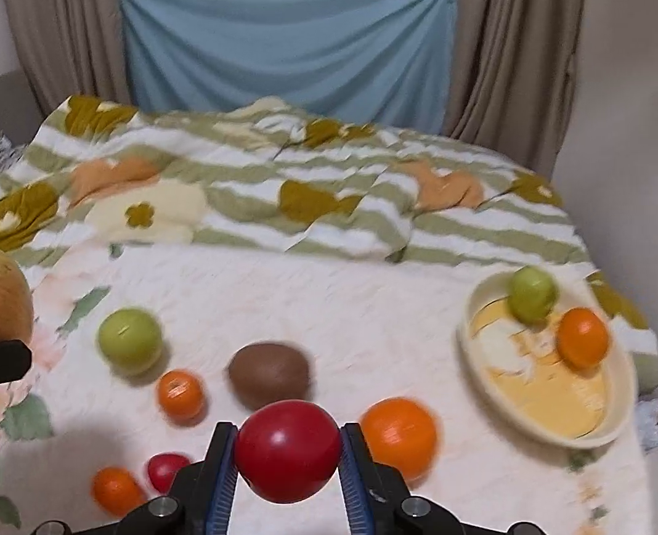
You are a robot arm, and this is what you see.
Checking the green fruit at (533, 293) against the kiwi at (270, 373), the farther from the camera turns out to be the green fruit.
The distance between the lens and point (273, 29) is 127.5 cm.
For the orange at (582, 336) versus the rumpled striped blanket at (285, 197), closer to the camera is the orange.
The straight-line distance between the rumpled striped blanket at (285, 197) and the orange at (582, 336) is 61.6 cm.
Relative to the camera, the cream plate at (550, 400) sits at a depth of 27.9 cm.
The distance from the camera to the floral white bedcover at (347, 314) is 34.4 cm.
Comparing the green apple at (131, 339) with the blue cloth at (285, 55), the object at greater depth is the blue cloth.
